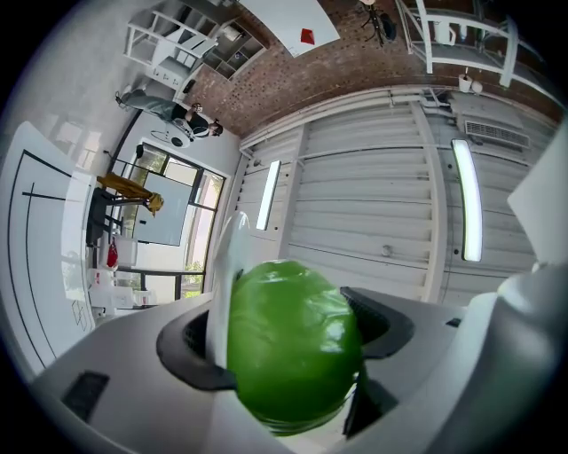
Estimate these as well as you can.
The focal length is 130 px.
Comparing how far the surface at (408, 204) and the surface at (244, 157) are from the camera, the nearer is the surface at (408, 204).
The 3D distance between the surface at (315, 134) and the surface at (244, 207) comes to 7.0 ft.
The distance between the camera and the surface at (392, 163) comes out to 4.4 ft.
Relative to the camera, the surface at (315, 134) sits at a depth of 7.0 ft.
In camera coordinates, the surface at (271, 234) has a depth of 7.6 ft.
In this photo, of the surface at (244, 207) and the surface at (275, 113), the more distant one is the surface at (244, 207).
